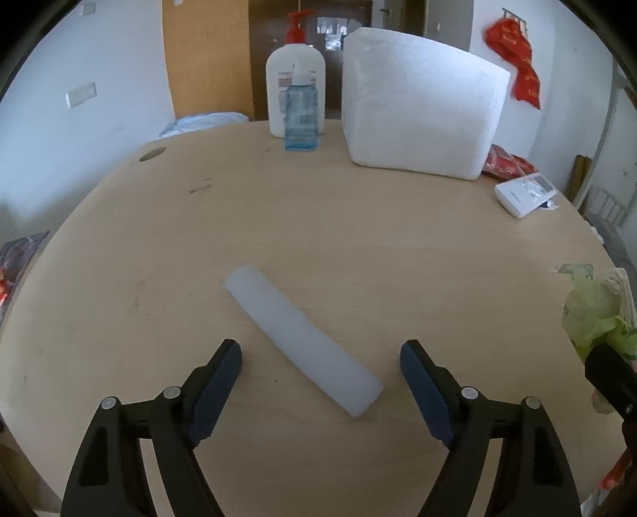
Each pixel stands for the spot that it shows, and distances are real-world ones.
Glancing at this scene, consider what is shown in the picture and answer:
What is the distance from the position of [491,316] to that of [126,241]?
1.014ft

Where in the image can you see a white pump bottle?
(294, 58)

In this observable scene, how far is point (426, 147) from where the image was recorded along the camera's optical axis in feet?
0.735

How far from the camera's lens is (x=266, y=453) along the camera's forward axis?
0.289 ft

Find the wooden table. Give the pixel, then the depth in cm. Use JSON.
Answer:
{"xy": [358, 238], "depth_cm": 17.7}

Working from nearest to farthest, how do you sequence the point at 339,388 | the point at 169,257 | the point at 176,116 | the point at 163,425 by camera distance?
the point at 163,425 → the point at 339,388 → the point at 169,257 → the point at 176,116

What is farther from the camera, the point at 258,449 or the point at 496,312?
the point at 496,312

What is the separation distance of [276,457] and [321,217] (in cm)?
16.8

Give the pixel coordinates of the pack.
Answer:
(597,313)

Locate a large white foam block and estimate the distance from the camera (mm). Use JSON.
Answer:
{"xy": [421, 103], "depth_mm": 184}

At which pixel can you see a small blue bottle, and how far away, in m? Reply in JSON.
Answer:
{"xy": [301, 115], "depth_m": 0.247}

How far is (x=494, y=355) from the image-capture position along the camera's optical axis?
11.6cm

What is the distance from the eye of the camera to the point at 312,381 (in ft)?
0.367

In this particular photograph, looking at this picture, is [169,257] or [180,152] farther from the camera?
[180,152]

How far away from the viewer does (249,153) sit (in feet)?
0.920

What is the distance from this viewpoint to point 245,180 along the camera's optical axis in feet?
0.768

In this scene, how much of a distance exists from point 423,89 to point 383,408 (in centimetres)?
26.6

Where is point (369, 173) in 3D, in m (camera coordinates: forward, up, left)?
(0.245, 0.112, -0.053)

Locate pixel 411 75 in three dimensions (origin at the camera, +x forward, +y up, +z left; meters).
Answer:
(0.161, 0.191, -0.087)

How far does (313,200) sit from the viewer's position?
0.681 ft

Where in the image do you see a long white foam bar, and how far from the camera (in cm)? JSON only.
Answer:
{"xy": [301, 338], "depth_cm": 12.1}

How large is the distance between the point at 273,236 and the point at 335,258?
0.050 m

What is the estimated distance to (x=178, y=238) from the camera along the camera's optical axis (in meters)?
0.178
